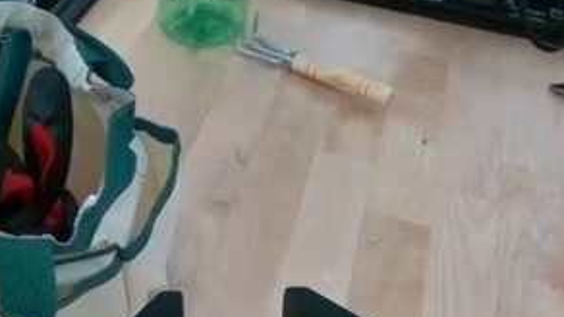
[request] Could you tell me how far apart the surface at column 456, row 207 and the surface at column 209, row 43 really are? In cm, please. A rough figure will do. Spell it out.
[reply] Twenty-six centimetres.
[request] Checking: how far is the surface at column 97, row 53 from the surface at column 429, row 142? In cm, please. A rough figure will do. Spell it out.
[reply] Twenty-nine centimetres.
[request] the surface at column 462, row 256 vs the surface at column 97, row 53, which is further away
[reply] The surface at column 462, row 256.
[request] The surface at column 366, row 74 is how far from the camera? In cm, please. A rough figure will do. Spell it out.
[reply] Fifty-nine centimetres.
[request] Is the surface at column 209, row 43 or is the surface at column 456, row 207 the farther one from the camera?
[reply] The surface at column 209, row 43.
[request] Need depth of the surface at column 437, row 316 from the camera. In cm, please. A rough figure will do. Spell it out.
[reply] Forty-two centimetres.
